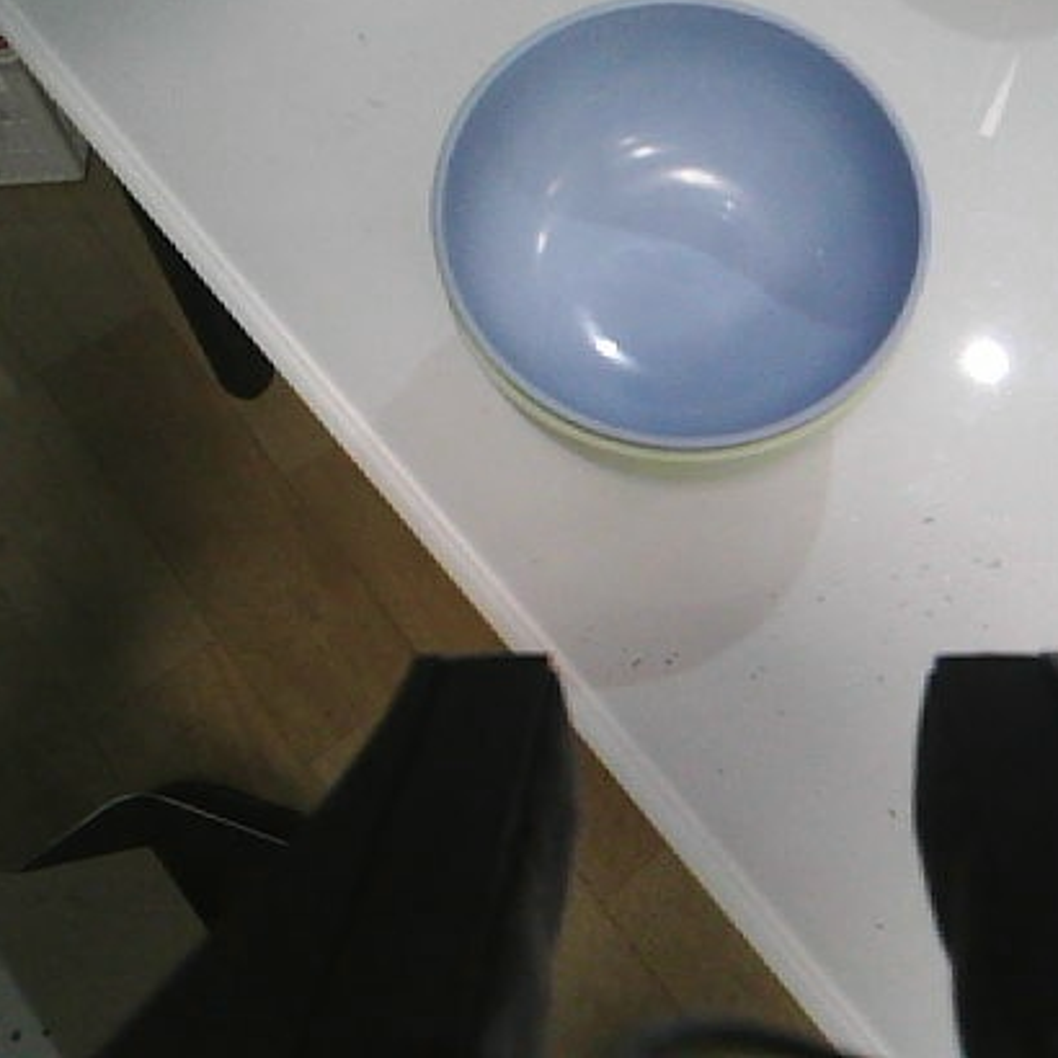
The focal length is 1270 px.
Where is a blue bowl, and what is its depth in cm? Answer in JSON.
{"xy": [679, 194], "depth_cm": 40.1}
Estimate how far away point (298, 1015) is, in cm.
7.2
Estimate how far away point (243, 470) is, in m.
1.225
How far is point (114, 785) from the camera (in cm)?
108.4
